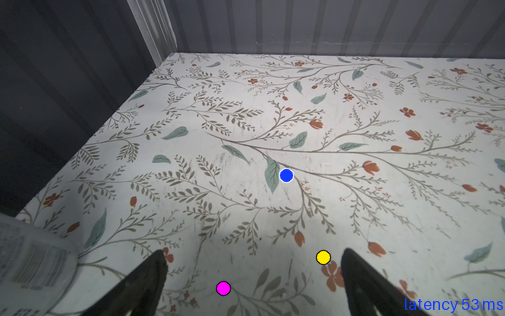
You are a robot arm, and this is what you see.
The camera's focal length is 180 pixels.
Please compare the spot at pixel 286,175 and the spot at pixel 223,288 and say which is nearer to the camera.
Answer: It looks like the spot at pixel 223,288 is nearer.
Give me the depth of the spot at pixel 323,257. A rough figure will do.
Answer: About 5 inches.
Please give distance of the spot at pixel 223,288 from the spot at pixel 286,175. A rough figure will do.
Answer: roughly 4 inches
